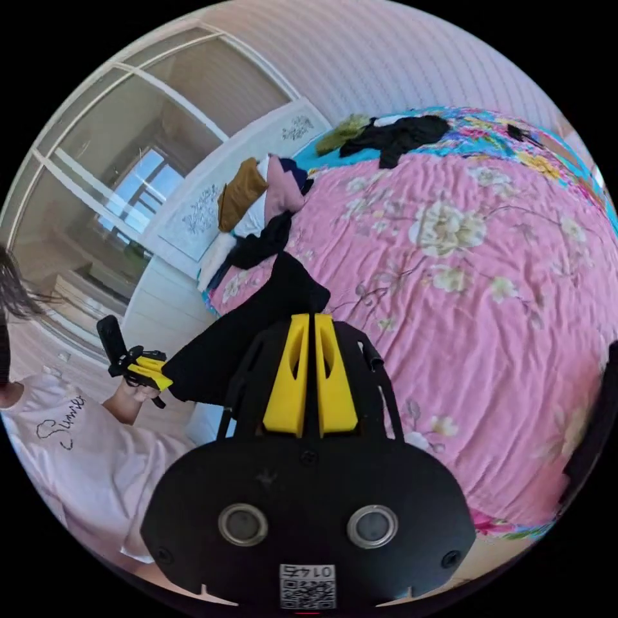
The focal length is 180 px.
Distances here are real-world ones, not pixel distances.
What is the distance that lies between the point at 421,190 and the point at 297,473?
0.51 metres

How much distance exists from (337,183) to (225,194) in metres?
0.42

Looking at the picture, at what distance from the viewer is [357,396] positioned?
67 mm

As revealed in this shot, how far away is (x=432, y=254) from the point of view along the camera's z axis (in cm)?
25.6

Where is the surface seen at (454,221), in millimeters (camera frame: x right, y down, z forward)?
(266, -178, 247)

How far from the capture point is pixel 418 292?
0.813 feet

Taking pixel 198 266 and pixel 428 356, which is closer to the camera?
pixel 428 356

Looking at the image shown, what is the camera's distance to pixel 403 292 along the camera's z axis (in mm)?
264

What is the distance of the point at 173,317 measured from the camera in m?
1.15

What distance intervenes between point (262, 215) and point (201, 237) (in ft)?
2.06

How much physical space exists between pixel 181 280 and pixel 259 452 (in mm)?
1407

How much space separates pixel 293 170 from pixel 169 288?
1.12 m

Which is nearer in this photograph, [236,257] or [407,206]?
[407,206]

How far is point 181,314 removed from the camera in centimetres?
118.3

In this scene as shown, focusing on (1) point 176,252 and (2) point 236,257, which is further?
(1) point 176,252

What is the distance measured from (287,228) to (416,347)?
0.49 m

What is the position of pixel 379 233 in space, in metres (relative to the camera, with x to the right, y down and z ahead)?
(0.144, -0.178, 0.346)

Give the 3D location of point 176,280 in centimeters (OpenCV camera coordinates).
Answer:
(-94.6, -26.1, 105.9)

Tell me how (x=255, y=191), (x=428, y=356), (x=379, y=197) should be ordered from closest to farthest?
(x=428, y=356), (x=379, y=197), (x=255, y=191)

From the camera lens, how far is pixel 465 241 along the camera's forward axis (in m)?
0.22

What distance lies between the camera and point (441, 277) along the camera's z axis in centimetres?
23.3

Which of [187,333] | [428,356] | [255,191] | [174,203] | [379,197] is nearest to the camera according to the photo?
[428,356]

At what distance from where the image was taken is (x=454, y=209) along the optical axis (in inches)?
9.91
